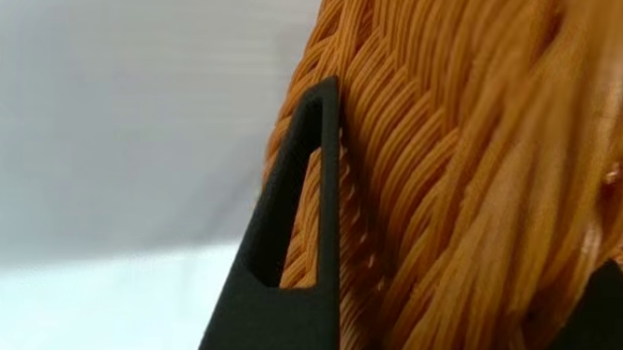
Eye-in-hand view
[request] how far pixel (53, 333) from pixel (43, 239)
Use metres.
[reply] 0.056 m
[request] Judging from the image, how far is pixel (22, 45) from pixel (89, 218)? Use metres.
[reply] 0.081 m
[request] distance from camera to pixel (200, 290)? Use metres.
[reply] 0.310 m
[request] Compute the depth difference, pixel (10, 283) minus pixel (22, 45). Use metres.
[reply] 0.055 m
